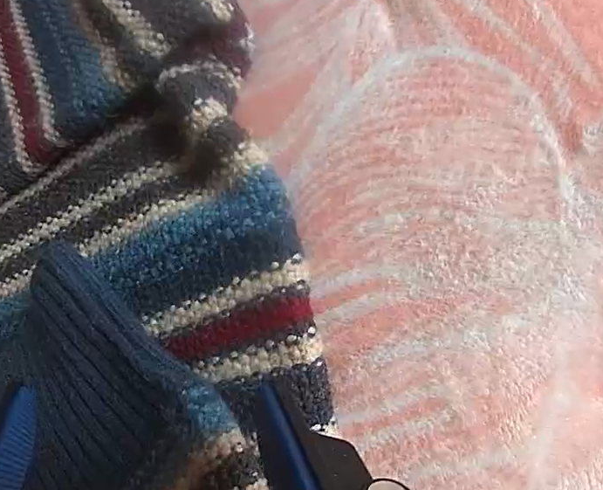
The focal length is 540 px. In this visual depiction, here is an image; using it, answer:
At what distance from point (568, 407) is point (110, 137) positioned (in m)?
0.187

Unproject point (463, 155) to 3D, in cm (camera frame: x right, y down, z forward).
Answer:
(5.0, -2.6, 15.6)

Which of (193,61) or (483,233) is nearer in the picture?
(483,233)

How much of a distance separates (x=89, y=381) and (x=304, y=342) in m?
0.075

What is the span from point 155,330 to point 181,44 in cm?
9.8

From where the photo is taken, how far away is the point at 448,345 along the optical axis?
0.494 feet

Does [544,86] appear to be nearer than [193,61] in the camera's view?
Yes

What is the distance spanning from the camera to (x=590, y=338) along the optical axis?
0.442 ft

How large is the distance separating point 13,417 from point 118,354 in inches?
2.70

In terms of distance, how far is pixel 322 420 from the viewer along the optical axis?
0.491 feet

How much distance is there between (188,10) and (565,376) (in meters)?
0.163

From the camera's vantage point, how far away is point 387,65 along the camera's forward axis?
16.9 centimetres

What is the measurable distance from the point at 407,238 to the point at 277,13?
0.316 feet

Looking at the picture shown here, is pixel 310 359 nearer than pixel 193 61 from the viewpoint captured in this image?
Yes

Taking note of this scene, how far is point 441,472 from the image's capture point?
0.475 ft

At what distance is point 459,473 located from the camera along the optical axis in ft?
0.468

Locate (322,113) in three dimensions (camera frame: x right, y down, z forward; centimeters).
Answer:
(0.8, -4.3, 17.6)

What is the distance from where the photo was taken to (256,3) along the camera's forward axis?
192 millimetres

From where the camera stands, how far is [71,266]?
179mm

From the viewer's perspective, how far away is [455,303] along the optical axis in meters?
0.152

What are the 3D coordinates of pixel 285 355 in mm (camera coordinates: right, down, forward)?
(-4, 32, 152)
